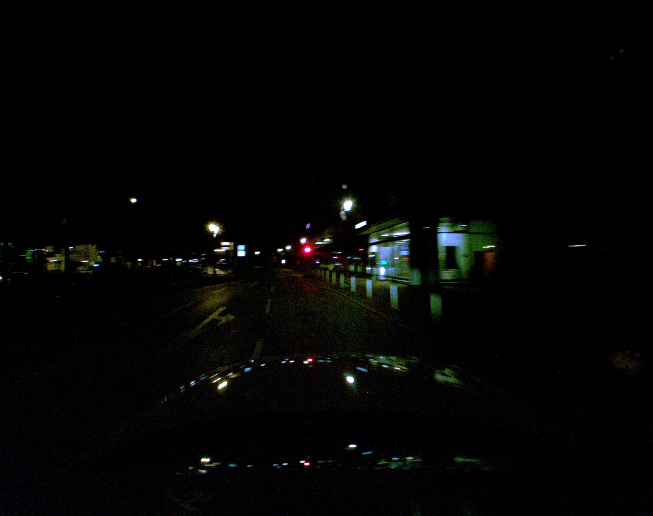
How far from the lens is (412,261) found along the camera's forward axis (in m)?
13.4

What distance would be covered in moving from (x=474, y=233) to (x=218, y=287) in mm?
15177

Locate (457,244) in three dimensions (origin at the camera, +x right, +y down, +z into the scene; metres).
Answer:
(7.18, -0.71, 13.60)

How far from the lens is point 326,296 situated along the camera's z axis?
10373mm

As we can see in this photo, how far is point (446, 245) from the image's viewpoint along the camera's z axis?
47.3 feet

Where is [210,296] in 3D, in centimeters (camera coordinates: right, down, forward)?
(-534, 177, 1165)

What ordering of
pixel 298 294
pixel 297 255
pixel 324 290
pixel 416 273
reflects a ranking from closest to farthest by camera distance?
pixel 298 294 < pixel 324 290 < pixel 416 273 < pixel 297 255

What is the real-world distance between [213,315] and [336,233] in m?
18.0

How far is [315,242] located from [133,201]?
2494 cm

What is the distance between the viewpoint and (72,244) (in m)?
11.2

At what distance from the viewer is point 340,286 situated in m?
13.8

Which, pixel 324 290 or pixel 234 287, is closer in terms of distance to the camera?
pixel 324 290

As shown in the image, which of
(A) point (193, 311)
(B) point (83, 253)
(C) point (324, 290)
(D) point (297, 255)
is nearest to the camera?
(A) point (193, 311)

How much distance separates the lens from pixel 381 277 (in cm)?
1769

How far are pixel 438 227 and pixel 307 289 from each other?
7516 mm

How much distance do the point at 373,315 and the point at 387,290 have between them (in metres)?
4.60

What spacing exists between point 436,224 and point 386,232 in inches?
234

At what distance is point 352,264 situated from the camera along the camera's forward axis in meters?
24.2

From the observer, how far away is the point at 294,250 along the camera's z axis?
72798 millimetres

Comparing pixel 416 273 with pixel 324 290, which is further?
pixel 416 273

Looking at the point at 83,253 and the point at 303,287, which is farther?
the point at 83,253

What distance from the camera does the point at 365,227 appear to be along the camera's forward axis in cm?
1592

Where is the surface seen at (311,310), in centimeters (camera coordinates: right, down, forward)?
(-46, 158, 774)
